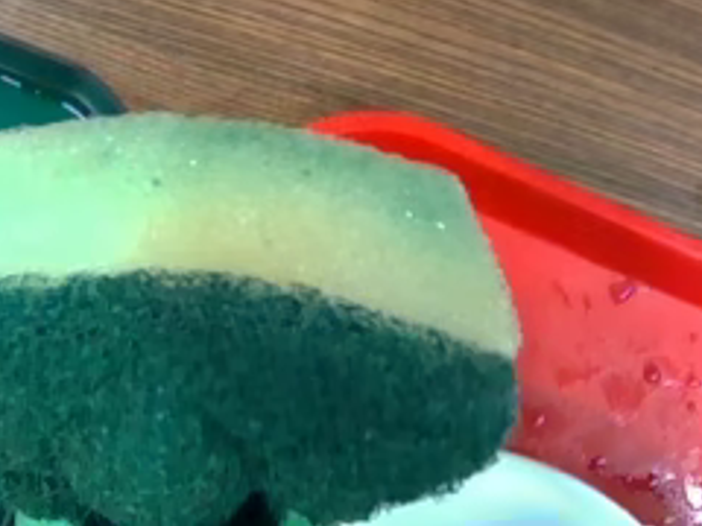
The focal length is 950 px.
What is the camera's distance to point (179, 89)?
0.252 meters

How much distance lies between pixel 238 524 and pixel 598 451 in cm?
22.3

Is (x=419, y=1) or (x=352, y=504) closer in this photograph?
(x=352, y=504)

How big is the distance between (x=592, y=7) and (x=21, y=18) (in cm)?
15.9

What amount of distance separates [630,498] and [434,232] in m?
0.231

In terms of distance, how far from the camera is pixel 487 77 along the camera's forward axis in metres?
0.274

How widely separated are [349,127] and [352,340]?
171 mm

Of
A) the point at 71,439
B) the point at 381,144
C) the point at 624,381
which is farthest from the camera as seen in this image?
the point at 624,381

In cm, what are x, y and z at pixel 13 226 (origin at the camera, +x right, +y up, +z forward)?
(-2.8, 0.3, 7.5)

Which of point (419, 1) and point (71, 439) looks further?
point (419, 1)

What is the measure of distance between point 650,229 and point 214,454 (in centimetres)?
21.3

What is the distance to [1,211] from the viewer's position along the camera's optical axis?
0.248ft

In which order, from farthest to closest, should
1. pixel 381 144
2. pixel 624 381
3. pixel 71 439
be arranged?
pixel 624 381 → pixel 381 144 → pixel 71 439

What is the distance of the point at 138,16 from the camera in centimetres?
24.7

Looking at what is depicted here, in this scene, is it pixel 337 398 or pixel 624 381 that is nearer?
pixel 337 398

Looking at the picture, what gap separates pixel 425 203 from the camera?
0.291ft

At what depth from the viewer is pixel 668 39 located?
0.286 meters

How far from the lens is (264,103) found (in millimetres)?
258

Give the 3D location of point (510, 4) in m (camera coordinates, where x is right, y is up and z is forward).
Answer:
(0.043, 0.073, 0.273)

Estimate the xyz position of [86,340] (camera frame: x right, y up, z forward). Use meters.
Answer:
(-0.021, -0.006, 0.075)

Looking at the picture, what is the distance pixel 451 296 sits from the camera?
8.5 centimetres

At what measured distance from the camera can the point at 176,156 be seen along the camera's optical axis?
0.080 meters
